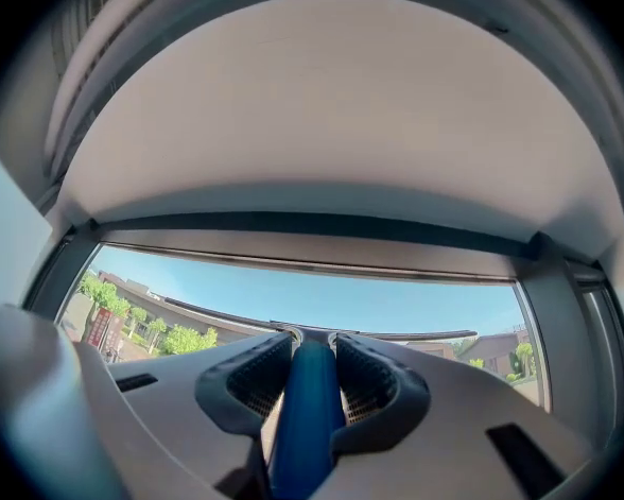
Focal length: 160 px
Kindly provide the distance between the spot at column 373, row 369 and the spot at column 380, row 261. (Unit: cm) Tell me briefly.
roughly 22.6 centimeters
depth of the spot at column 392, row 117
(Unit: cm) Tell me briefly.
It's 14.2 centimeters away.
In terms of depth, which comes first from the camera: the spot at column 254, row 158 or the spot at column 434, row 136? Tell me briefly.
The spot at column 434, row 136 is closer to the camera.
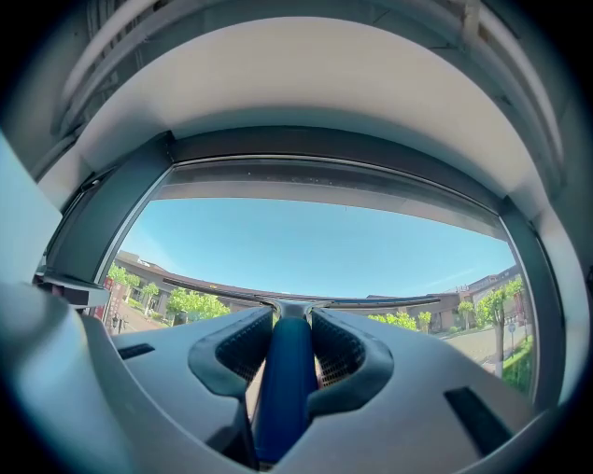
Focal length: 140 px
Kindly provide the distance between the spot at column 325, row 327 and the spot at column 414, row 147. (Unit: cm) Tell me briefly.
roughly 57.1 centimeters
depth of the spot at column 329, row 128
(Unit: cm) Tell me briefly.
It's 34.6 centimeters away.
In terms of depth, which comes first from the camera: the spot at column 325, row 327 or the spot at column 338, row 154? Tell me briefly.
The spot at column 325, row 327 is closer to the camera.
